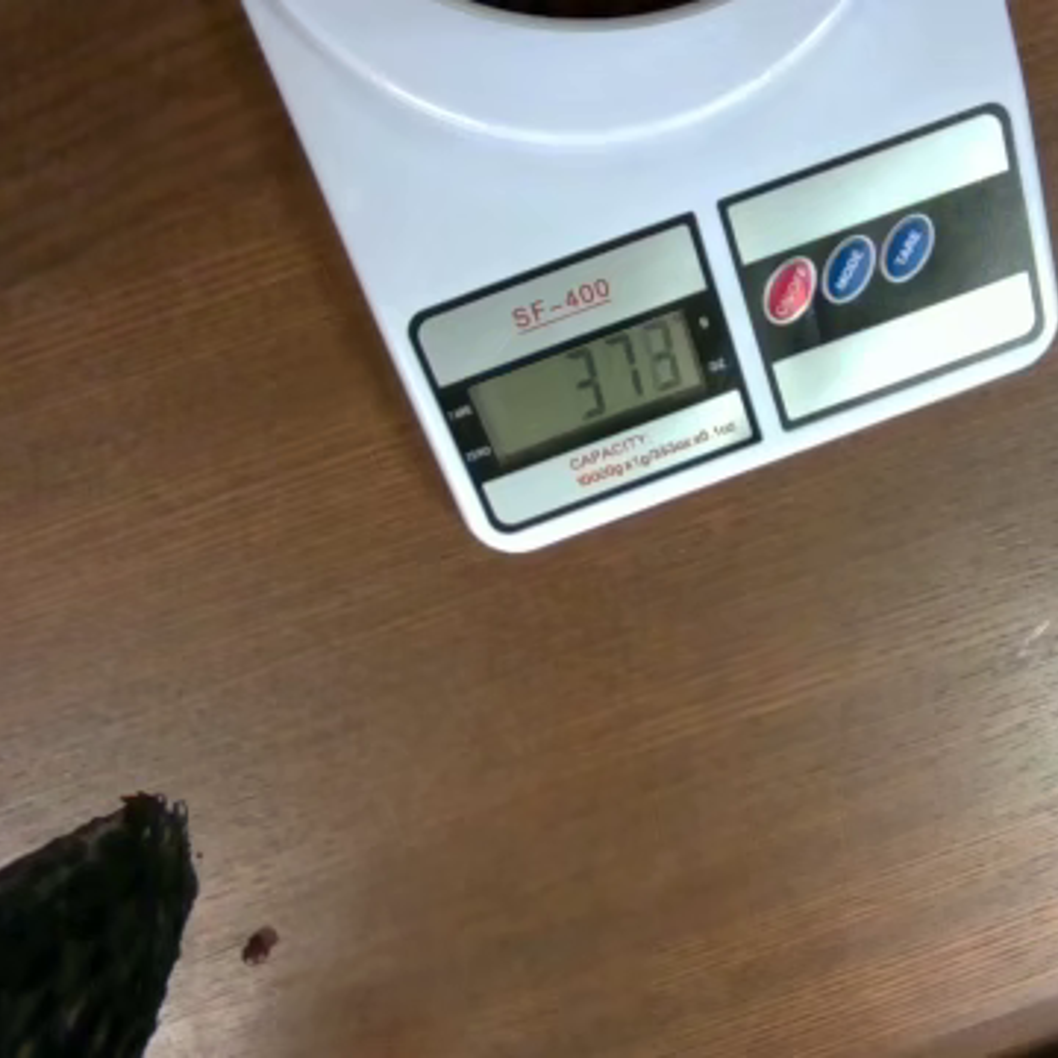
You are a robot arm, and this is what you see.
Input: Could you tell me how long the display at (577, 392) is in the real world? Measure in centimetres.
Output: 5.1 centimetres
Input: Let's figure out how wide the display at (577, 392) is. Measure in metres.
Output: 0.020 metres
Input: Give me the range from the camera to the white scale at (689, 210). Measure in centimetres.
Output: 21.0 centimetres
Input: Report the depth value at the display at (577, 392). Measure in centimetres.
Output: 22.1 centimetres
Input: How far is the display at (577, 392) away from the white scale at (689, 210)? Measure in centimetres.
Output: 4.8 centimetres
